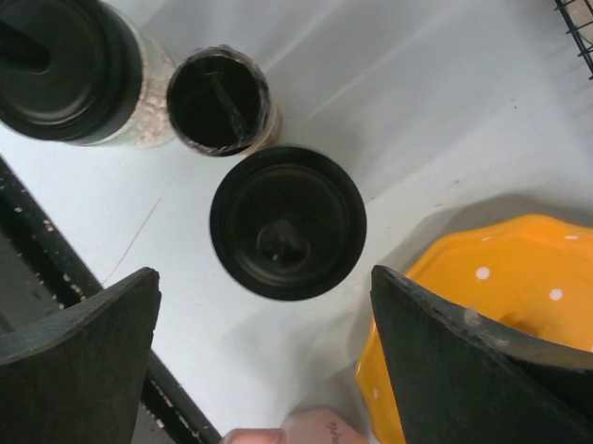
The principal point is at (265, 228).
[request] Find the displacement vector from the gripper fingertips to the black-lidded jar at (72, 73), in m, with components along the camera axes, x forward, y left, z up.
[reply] 0.001, 0.072, 0.075
